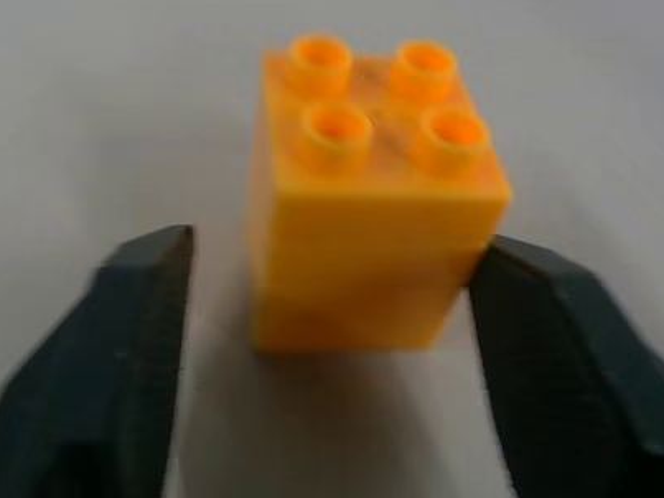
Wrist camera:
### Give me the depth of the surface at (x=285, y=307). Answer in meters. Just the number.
0.103

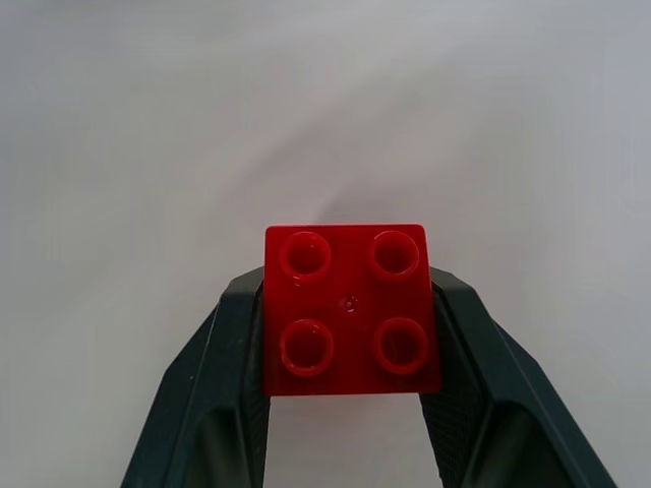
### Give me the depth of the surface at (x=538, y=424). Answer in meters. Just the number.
0.057

